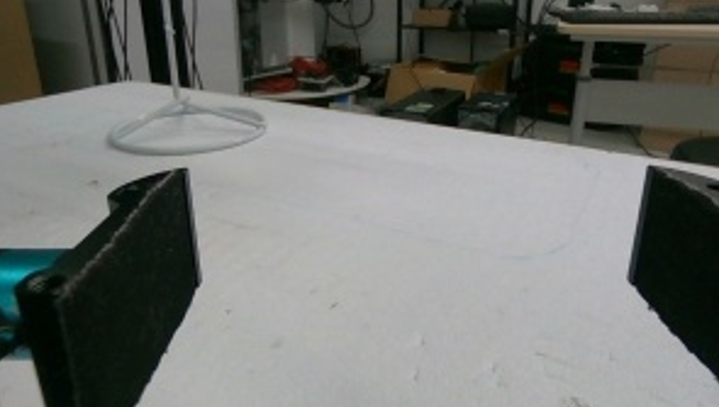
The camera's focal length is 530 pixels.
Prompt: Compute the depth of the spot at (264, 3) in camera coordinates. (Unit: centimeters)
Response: 280.1

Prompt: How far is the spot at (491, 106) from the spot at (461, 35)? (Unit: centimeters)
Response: 146.2

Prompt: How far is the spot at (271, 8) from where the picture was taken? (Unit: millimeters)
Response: 2794

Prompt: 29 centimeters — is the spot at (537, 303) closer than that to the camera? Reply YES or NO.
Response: YES

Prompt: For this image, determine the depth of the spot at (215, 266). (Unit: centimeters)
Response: 25.9

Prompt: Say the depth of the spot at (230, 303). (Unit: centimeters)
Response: 23.1

